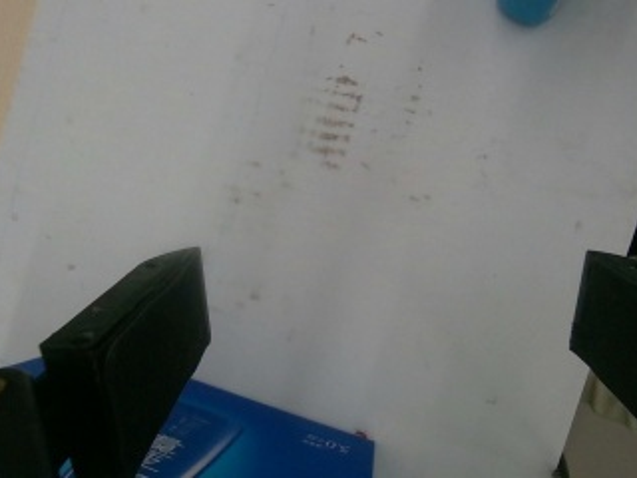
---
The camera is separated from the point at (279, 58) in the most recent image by 13.3 inches.
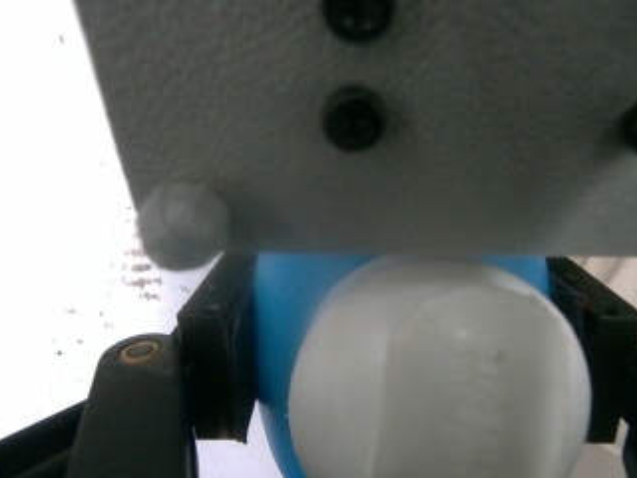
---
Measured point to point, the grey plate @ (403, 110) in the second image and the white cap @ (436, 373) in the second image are 1.3 inches apart.
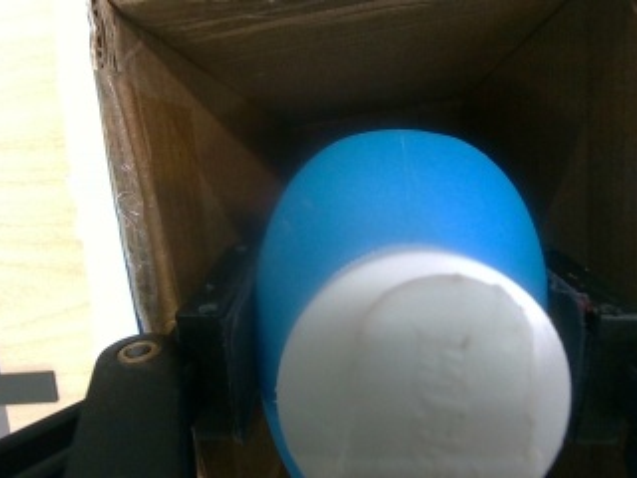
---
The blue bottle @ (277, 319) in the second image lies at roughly 3.2 inches from the camera.
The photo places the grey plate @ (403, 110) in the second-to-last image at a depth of 1.7 inches.
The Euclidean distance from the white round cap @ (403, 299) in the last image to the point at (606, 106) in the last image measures 2.6 inches.
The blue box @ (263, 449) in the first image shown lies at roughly 11.0 inches from the camera.
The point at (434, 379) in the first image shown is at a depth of 12.6 inches.
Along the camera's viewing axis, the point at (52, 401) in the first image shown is 2.5 inches out.
